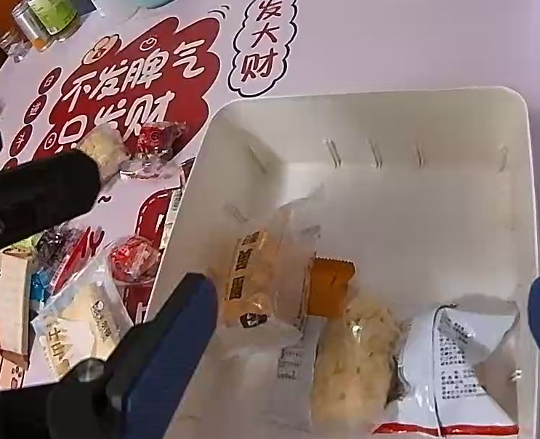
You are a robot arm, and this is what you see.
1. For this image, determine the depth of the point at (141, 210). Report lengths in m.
around 0.471 m
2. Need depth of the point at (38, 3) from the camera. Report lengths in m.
around 0.713 m
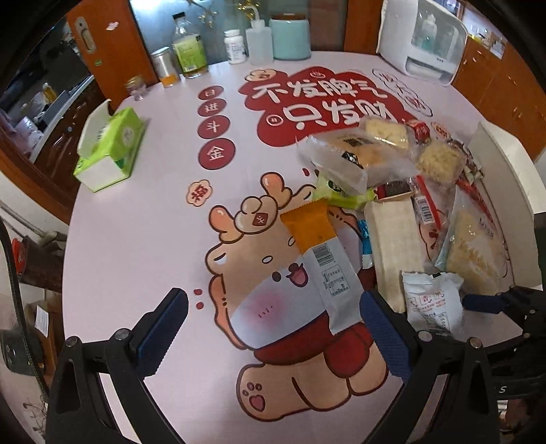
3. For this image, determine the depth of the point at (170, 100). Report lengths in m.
around 0.365 m
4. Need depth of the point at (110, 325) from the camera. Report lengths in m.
around 0.186 m
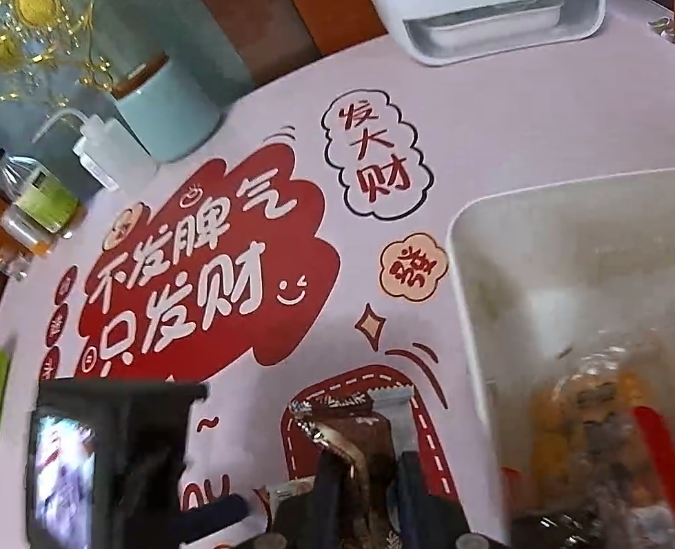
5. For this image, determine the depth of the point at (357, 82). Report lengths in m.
around 0.471 m
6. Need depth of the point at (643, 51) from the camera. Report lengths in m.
around 0.341 m
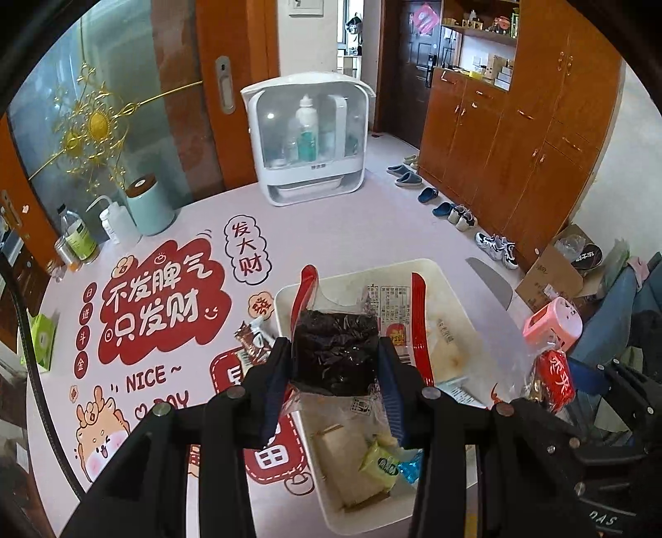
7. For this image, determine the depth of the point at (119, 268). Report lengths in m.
around 0.476 m
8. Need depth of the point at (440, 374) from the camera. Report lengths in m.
around 0.278 m
